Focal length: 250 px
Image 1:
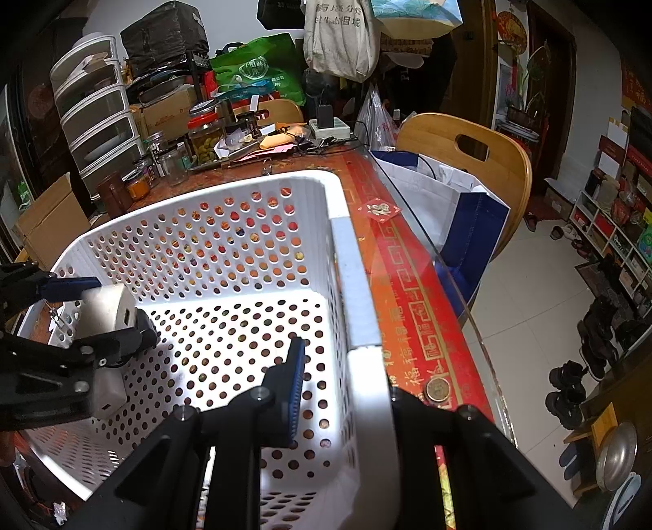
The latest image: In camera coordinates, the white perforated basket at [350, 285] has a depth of 10 centimeters.
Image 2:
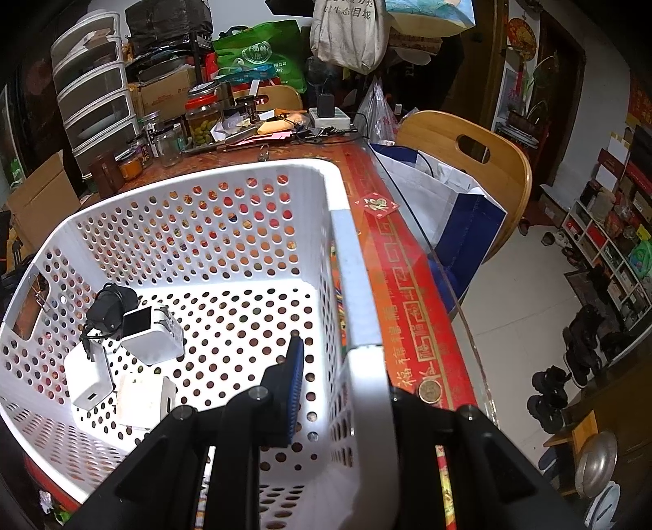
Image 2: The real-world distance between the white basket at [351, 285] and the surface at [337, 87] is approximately 118 centimeters.
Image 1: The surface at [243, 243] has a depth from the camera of 21 centimeters.
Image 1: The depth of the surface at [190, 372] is 19 centimeters.
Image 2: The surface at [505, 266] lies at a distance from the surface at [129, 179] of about 192 centimeters.
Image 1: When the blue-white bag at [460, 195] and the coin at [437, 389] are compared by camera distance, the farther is the blue-white bag.
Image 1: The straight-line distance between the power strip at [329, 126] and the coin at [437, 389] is 67 centimeters.
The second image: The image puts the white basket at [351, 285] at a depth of 9 centimeters.
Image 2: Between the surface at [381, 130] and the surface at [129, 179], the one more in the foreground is the surface at [129, 179].
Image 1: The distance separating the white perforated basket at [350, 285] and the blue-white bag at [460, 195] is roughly 42 centimeters.
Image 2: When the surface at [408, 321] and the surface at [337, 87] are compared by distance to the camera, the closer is the surface at [408, 321].
